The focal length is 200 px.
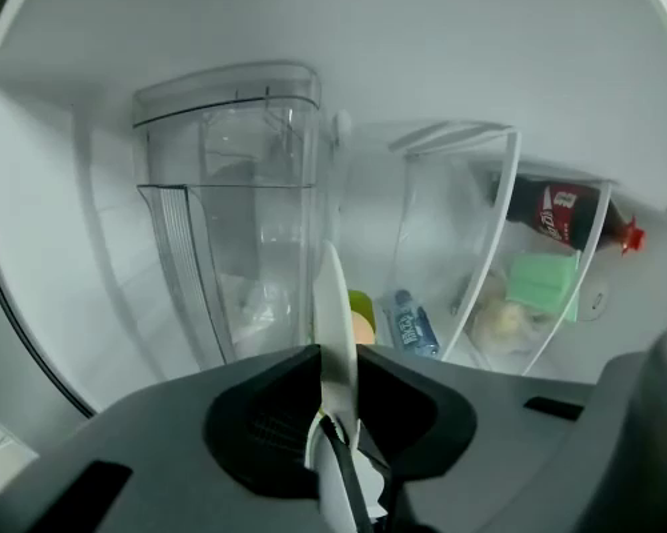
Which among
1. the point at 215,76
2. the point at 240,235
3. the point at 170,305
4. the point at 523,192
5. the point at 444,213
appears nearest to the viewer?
the point at 215,76

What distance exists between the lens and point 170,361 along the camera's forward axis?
171 millimetres

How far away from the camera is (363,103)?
13.1 centimetres

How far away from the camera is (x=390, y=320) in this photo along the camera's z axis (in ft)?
1.55

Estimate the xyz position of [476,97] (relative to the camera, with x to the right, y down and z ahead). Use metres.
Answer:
(0.090, -0.104, 0.083)

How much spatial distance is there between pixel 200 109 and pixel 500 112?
20.2cm

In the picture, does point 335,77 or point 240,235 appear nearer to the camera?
point 335,77

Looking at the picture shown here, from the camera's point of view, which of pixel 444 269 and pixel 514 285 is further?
pixel 444 269

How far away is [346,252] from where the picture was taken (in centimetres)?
47.0

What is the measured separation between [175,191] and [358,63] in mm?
140

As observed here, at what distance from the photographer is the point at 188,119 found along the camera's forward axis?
3.64 inches

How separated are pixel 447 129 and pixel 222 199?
21.8 cm

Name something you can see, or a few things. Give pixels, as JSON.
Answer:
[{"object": "plate", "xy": [336, 308]}, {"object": "clear drawer", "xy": [227, 215]}]

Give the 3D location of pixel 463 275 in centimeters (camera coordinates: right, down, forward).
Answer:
(33.9, 2.8, 47.2)

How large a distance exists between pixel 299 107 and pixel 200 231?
10.6 cm

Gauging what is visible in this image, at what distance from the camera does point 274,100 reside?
91 mm

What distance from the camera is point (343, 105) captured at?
14.1cm

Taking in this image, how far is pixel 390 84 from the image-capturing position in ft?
0.30
